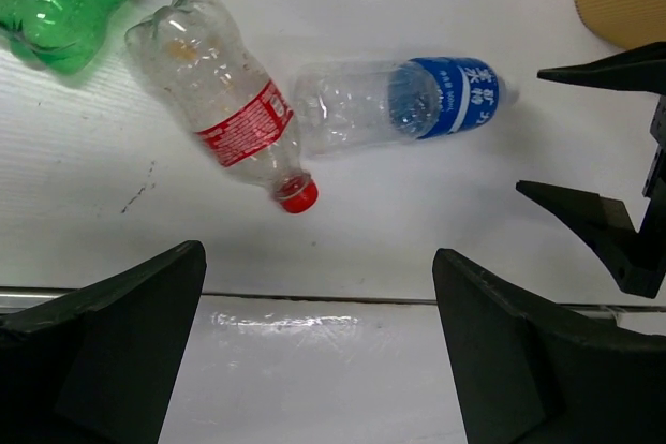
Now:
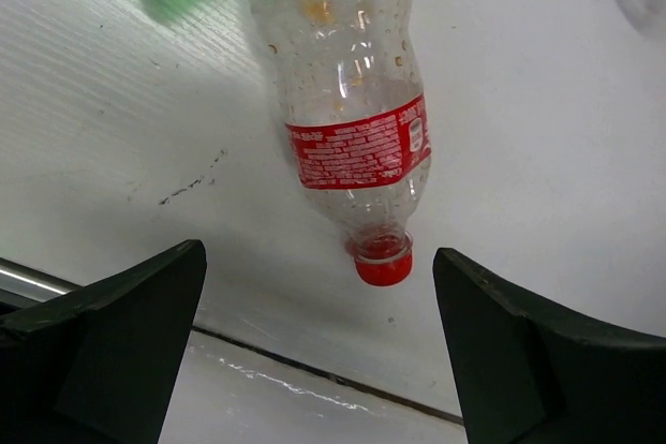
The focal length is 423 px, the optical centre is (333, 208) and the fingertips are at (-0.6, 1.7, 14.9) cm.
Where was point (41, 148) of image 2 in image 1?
[24, 200]
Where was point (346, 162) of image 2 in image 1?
[243, 139]
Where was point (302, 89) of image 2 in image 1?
[196, 106]
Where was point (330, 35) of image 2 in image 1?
[199, 67]
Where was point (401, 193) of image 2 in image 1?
[285, 144]
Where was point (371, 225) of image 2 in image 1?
[277, 173]
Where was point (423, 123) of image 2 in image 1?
[278, 97]
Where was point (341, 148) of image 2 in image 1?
[236, 132]
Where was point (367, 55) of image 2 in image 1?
[226, 72]
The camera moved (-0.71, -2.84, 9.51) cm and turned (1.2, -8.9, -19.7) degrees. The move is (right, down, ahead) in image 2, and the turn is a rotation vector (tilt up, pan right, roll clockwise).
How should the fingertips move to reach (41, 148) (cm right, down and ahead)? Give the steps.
In image 1: (24, 200)
Lens distortion: small
Without the rotation = (24, 200) rotated by (-1.2, 8.9, 19.7) degrees = (131, 125)
Shift in x = 131 - 41 = 90 px
Pixels from centre = 131 - 333 = -202 px
Depth = (focal length · move right - pixels from centre · move ahead) / shift = (423 · (-0.71) - (-202) · 9.51) / 90 = (-300.33 - (-1921.02)) / 90 = 1620.69 / 90 = 18.0 cm
Right of the camera ≈ -12.6 cm
Down from the camera ≈ -2.6 cm
From the fingertips = (right, down, depth) - fingertips = (-12.6, -2.6, 18.0) - (-0.6, 1.7, 14.9) = (-12.0, -4.3, 3.1) cm
Between the fingers? no
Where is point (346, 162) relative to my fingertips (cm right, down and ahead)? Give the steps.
In image 1: (243, 139)
Lens distortion: small
Without the rotation = (243, 139) rotated by (-1.2, 8.9, 19.7) degrees = (335, 134)
Shift in y = 134 - 162 = -28 px
Pixels from centre = 134 - 208 = -74 px
Depth = (focal length · move down - pixels from centre · move ahead) / shift = (423 · (-2.84) - (-74) · 9.51) / (-28) = (-1201.32 - (-703.74)) / (-28) = -497.58 / (-28) = 17.8 cm
Right of the camera = (x - centre x) · depth / focal length = (346 - 333) · 17.8 / 423 = 0.5 cm
Down from the camera = (y - centre y) · depth / focal length = (162 - 208) · 17.8 / 423 = -1.9 cm
From the fingertips = (right, down, depth) - fingertips = (0.5, -1.9, 17.8) - (-0.6, 1.7, 14.9) = (1.1, -3.6, 2.9) cm
Between the fingers? no
